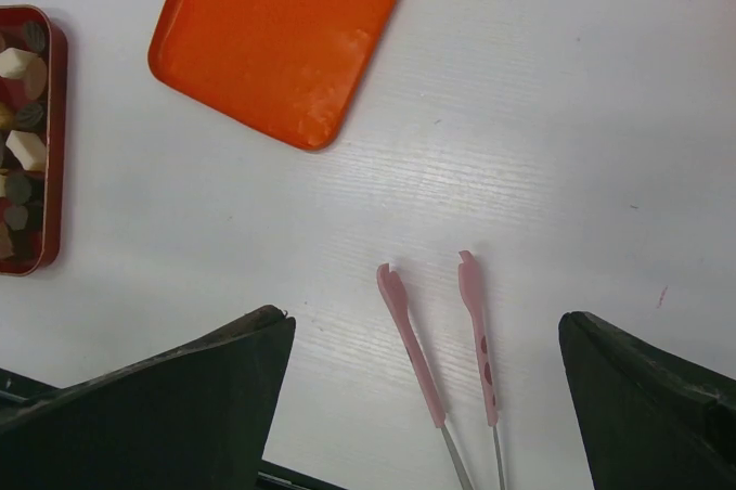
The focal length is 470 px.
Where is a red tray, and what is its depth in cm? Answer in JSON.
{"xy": [5, 89], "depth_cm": 43.2}
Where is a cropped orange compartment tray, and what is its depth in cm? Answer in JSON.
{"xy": [268, 59], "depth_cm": 38.1}
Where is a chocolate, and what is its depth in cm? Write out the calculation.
Location: (22, 184)
Edge pixels: (4, 188), (42, 188)
Span in pixels = 42 - 4 = 38 px
True span ~ 3.2 cm
Distance = focal length * true span / span in pixels = 470 * 3.2 / 38 = 39.6 cm
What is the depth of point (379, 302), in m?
0.369
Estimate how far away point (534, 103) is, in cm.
34.2
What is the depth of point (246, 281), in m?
0.392
